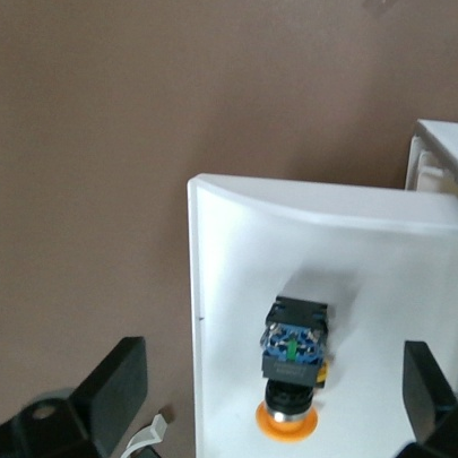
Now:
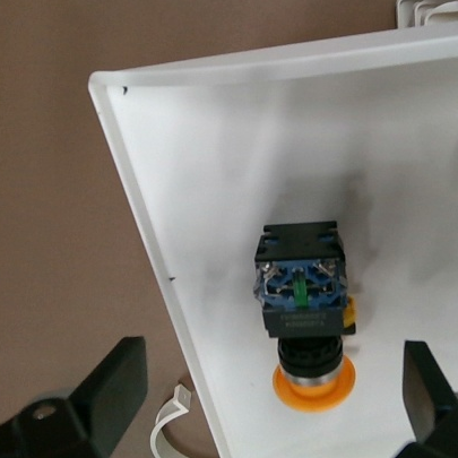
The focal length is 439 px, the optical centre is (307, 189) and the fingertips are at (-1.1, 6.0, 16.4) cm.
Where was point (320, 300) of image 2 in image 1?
[304, 358]
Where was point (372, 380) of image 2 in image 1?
[329, 429]
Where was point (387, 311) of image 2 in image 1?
[350, 379]
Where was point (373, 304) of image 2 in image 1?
[341, 372]
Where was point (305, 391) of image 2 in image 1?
[278, 425]
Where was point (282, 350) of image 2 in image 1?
[269, 388]
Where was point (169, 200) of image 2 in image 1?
[217, 264]
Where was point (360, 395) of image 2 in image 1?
[317, 438]
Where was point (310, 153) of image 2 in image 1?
[320, 254]
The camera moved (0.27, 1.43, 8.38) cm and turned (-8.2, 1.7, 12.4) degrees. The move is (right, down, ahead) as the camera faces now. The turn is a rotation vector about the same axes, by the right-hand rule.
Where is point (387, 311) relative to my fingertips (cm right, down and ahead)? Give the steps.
Same point in image 1: (350, 379)
Lens distortion: small, but the shift is too small to rely on once the turn is undone
Depth by eye ≈ 21.2 cm
Right of the camera = (x - centre x) · depth / focal length = (387 - 307) · 21.2 / 439 = 3.9 cm
Down from the camera = (y - centre y) · depth / focal length = (311 - 189) · 21.2 / 439 = 5.9 cm
From the fingertips = (right, down, depth) - fingertips = (3.9, 5.9, 21.2) - (-1.1, 6.0, 16.4) = (5.0, -0.1, 4.8) cm
Would the fingertips close on that exact spot? no
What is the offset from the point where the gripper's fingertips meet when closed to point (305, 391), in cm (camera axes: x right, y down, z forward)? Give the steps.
Same point in image 1: (278, 425)
Lens distortion: small
Without the rotation = (278, 425) rotated by (8.2, -1.7, -12.4) degrees = (309, 352)
Shift in y = 352 - 391 = -39 px
Pixels from centre = 352 - 189 = 163 px
Depth = (focal length · move down - pixels from centre · move ahead) / shift = (439 · 1.43 - 163 · 8.38) / (-39) = (627.77 - 1365.94) / (-39) = -738.17 / (-39) = 18.9 cm
Right of the camera = (x - centre x) · depth / focal length = (305 - 307) · 18.9 / 439 = -0.1 cm
Down from the camera = (y - centre y) · depth / focal length = (391 - 189) · 18.9 / 439 = 8.7 cm
From the fingertips = (right, down, depth) - fingertips = (-0.1, 8.7, 18.9) - (-1.1, 6.0, 16.4) = (1.0, 2.7, 2.5) cm
Would the fingertips close on that exact spot? no
